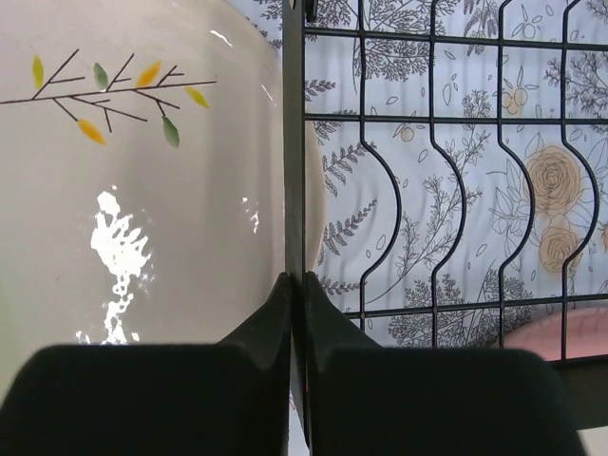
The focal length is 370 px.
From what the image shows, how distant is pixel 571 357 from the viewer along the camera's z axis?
0.685 ft

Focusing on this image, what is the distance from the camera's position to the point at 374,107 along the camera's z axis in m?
0.193

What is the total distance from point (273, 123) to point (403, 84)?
7.4cm

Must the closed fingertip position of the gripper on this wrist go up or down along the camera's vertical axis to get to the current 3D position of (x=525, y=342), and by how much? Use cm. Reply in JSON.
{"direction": "down", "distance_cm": 4.1}

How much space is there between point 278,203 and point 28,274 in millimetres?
114

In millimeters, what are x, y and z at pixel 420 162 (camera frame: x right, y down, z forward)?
(62, -37, 199)

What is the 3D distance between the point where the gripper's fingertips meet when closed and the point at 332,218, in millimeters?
52

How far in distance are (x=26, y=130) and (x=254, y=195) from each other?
100 millimetres

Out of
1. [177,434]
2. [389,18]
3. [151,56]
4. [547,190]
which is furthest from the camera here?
[547,190]

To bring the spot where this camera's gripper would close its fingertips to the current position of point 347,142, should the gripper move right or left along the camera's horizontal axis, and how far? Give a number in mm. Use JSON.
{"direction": "right", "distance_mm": 23}

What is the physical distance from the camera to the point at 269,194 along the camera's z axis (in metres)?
0.181

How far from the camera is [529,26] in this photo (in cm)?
20.7

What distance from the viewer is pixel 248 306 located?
0.184 metres

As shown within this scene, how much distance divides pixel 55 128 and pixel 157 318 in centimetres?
9.4

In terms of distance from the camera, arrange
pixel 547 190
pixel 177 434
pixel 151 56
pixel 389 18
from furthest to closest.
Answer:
pixel 547 190 → pixel 389 18 → pixel 151 56 → pixel 177 434

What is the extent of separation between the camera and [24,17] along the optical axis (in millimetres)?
154

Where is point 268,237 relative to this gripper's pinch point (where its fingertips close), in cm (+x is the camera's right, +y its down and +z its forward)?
(-1.6, -1.7, 3.4)

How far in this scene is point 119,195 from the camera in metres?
0.166

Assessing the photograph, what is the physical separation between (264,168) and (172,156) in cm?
4.2

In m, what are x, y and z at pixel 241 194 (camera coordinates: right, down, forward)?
(-0.030, -0.018, 0.177)

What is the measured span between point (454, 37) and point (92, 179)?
196mm

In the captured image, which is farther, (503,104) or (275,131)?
(503,104)

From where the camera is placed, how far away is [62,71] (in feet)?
0.520

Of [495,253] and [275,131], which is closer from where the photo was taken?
[275,131]

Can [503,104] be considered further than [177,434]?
Yes

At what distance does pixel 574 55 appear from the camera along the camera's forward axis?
0.697ft

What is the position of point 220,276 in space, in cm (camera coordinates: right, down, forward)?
(-4.0, 2.1, 17.9)
